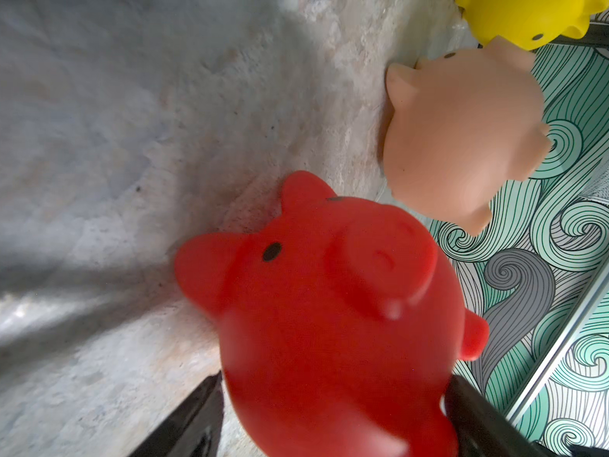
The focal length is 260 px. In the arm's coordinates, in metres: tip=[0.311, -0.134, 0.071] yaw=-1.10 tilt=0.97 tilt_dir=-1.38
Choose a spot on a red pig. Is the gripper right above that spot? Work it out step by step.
Red pig: pixel (337, 321)
Going straight down, the gripper lands at: (217, 295)
Offset right in the image ≈ 0.004 m
Offset up in the image ≈ 0.034 m, ignoring height (the point only appears below the landing spot because of the viewpoint)
Image right, in the arm's axes = (cos(yaw), sin(yaw)) = (cos(-1.10), sin(-1.10)) = (0.454, -0.891)
Image up, in the arm's axes = (-sin(yaw), cos(yaw)) = (0.891, 0.454)
Move = offset right × image right + offset up × image up = 0.004 × (0.454, -0.891) + 0.034 × (0.891, 0.454) = (0.032, 0.012) m
New position = tip + move = (0.311, -0.134) + (0.032, 0.012) = (0.343, -0.122) m
Distance to move = √(0.032² + 0.012²) = 0.034 m
Lined up (within 0.02 m)? 0.034 ≥ 0.02, so no
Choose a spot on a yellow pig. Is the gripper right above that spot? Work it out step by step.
Yellow pig: pixel (527, 19)
Going straight down, the gripper lands at: (217, 295)
Offset right in the image ≈ 0.285 m
Offset up in the image ≈ 0.090 m
Image right, in the arm's axes = (cos(yaw), sin(yaw)) = (cos(-1.10), sin(-1.10)) = (0.454, -0.891)
Image up, in the arm's axes = (-sin(yaw), cos(yaw)) = (0.891, 0.454)
Move = offset right × image right + offset up × image up = 0.285 × (0.454, -0.891) + 0.090 × (0.891, 0.454) = (0.210, -0.213) m
New position = tip + move = (0.311, -0.134) + (0.210, -0.213) = (0.521, -0.347) m
Distance to move = √(0.210² + (-0.213)²) = 0.299 m
Lined up (within 0.02 m)? 0.299 ≥ 0.02, so no
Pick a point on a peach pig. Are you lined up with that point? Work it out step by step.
Peach pig: pixel (457, 133)
Going straight down, the gripper lands at: (217, 295)
Offset right in the image ≈ 0.152 m
Offset up in the image ≈ 0.041 m
Image right, in the arm's axes = (cos(yaw), sin(yaw)) = (cos(-1.10), sin(-1.10)) = (0.454, -0.891)
Image up, in the arm's axes = (-sin(yaw), cos(yaw)) = (0.891, 0.454)
Move = offset right × image right + offset up × image up = 0.152 × (0.454, -0.891) + 0.041 × (0.891, 0.454) = (0.106, -0.117) m
New position = tip + move = (0.311, -0.134) + (0.106, -0.117) = (0.417, -0.251) m
Distance to move = √(0.106² + (-0.117)²) = 0.158 m
Lined up (within 0.02 m)? 0.158 ≥ 0.02, so no
